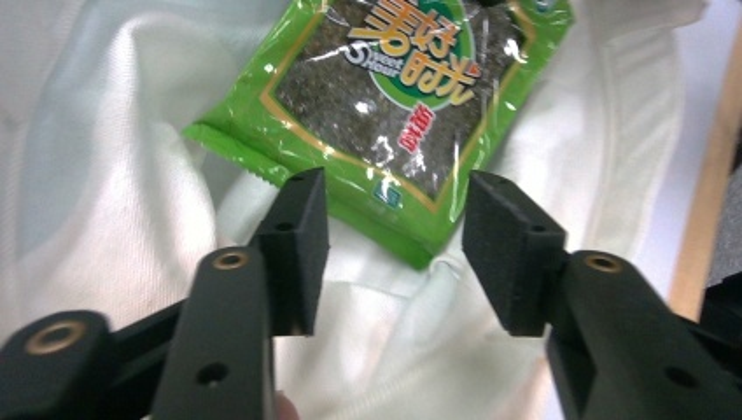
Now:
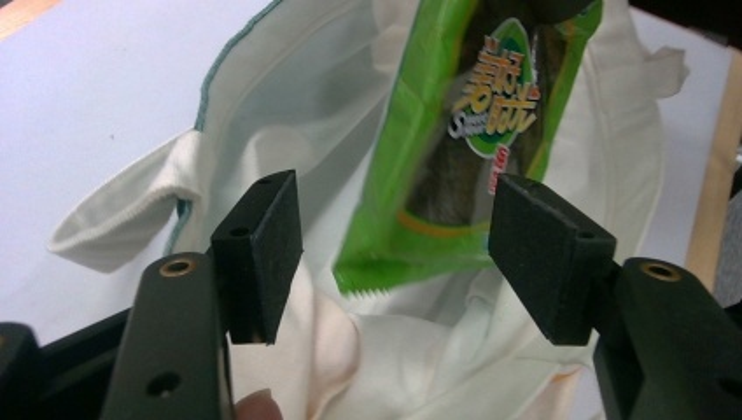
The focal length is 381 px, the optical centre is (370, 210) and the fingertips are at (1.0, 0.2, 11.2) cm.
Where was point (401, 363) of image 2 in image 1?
[339, 341]
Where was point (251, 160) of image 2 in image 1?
[123, 53]
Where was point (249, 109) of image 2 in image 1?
out of view
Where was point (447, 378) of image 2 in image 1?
[396, 363]
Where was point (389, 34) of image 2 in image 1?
out of view
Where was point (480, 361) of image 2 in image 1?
[440, 341]
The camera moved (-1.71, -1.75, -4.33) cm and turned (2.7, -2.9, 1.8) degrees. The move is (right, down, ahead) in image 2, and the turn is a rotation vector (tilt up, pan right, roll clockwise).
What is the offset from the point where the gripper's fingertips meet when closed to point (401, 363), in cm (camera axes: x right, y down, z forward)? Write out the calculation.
In image 1: (339, 341)
Lens distortion: small
Without the rotation = (339, 341) rotated by (-2.7, 2.9, -1.8) degrees = (362, 362)
Disparity in x = 362 - 401 = -39 px
Pixels from centre = 362 - 370 = -8 px
Depth = (focal length × move right - pixels from centre × move ahead) / disparity = (381 × (-1.71) - (-8) × (-4.33)) / (-39) = (-651.51 - 34.64) / (-39) = -686.15 / (-39) = 17.6 cm
Right of the camera = (x - centre x) × depth / focal length = (401 - 370) × 17.6 / 381 = 1.4 cm
Down from the camera = (y - centre y) × depth / focal length = (363 - 210) × 17.6 / 381 = 7.1 cm
From the fingertips = (right, down, depth) - fingertips = (1.4, 7.1, 17.6) - (1.0, 0.2, 11.2) = (0.4, 6.9, 6.4) cm
Is that point where the fingertips would close? no
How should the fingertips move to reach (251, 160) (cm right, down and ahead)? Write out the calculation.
In image 1: (123, 53)
Lens distortion: small
Without the rotation = (123, 53) rotated by (-2.7, 2.9, -1.8) degrees = (149, 85)
Disparity in x = 149 - 251 = -102 px
Pixels from centre = 149 - 370 = -221 px
Depth = (focal length × move right - pixels from centre × move ahead) / disparity = (381 × (-1.71) - (-221) × (-4.33)) / (-102) = (-651.51 - 956.93) / (-102) = -1608.44 / (-102) = 15.8 cm
Right of the camera = (x - centre x) × depth / focal length = (251 - 370) × 15.8 / 381 = -4.9 cm
Down from the camera = (y - centre y) × depth / focal length = (160 - 210) × 15.8 / 381 = -2.1 cm
From the fingertips = (right, down, depth) - fingertips = (-4.9, -2.1, 15.8) - (1.0, 0.2, 11.2) = (-5.9, -2.3, 4.6) cm
Is that point where the fingertips would close? no
